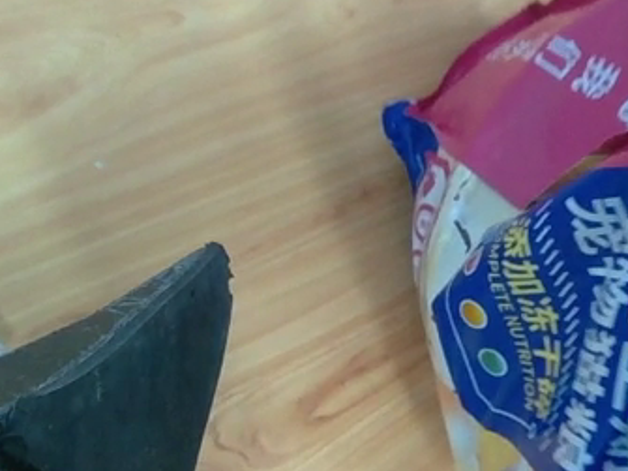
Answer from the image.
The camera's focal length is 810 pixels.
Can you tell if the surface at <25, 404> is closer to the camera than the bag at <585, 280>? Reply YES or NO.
YES
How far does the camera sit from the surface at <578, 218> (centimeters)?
Around 21.6 cm
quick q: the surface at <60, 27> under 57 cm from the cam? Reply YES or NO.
YES
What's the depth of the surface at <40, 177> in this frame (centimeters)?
Around 36.6 cm
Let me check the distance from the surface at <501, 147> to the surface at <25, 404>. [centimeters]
Around 22.5 cm
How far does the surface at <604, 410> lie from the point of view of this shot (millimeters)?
Around 215 mm
